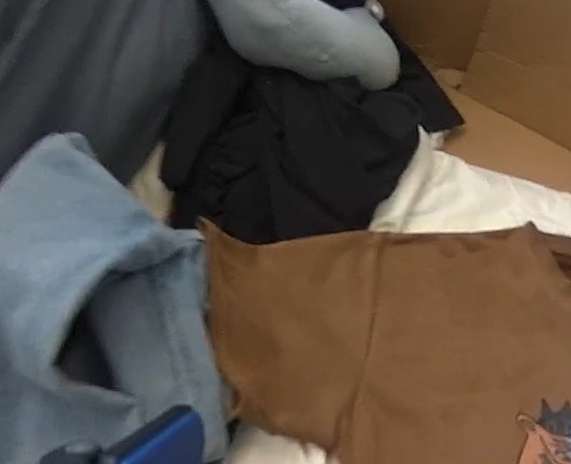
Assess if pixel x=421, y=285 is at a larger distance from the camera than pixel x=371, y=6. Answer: no
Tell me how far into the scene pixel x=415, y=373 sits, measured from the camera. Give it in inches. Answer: 19 in
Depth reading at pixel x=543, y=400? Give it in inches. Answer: 19 in
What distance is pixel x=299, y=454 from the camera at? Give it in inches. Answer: 17 in
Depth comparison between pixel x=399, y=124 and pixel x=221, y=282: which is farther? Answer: pixel x=399, y=124
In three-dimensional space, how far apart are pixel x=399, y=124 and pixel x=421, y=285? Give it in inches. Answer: 6 in
